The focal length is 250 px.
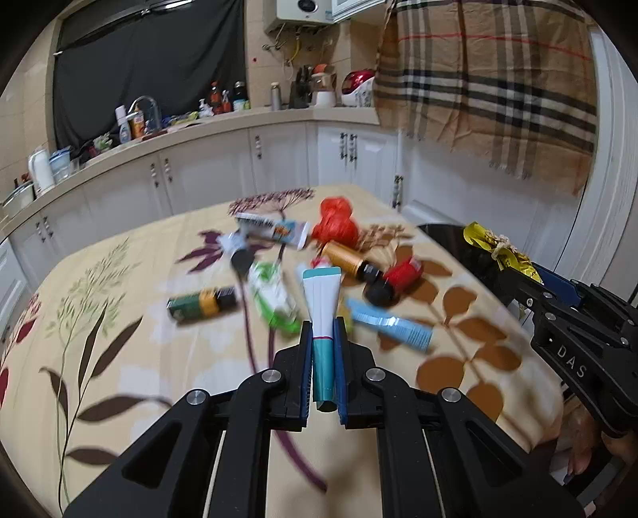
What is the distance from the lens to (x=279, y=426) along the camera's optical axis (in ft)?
0.209

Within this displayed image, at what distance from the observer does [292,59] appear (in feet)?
3.966

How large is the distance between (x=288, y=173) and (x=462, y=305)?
1152 millimetres

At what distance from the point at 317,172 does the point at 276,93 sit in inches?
26.22

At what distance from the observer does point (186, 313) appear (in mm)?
204

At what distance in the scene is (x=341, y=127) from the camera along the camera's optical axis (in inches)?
36.66

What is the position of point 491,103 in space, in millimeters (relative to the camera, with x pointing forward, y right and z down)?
(333, 357, -348)

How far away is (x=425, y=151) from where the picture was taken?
0.618m

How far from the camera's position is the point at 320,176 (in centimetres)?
125.4

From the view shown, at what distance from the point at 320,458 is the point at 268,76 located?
6.038 feet

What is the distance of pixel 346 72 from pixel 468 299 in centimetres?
156.3

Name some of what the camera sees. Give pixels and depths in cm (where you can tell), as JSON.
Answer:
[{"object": "red bag", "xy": [335, 225], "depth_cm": 27.4}, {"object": "plaid cloth", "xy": [487, 80]}, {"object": "floral cloth", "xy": [120, 319], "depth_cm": 20.6}]

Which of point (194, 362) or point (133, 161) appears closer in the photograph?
point (194, 362)

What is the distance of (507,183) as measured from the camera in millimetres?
424

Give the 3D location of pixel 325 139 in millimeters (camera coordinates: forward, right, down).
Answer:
(1077, 14, -624)

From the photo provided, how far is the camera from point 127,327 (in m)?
0.197

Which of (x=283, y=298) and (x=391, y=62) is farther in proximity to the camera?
(x=391, y=62)

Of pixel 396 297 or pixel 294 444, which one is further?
pixel 396 297
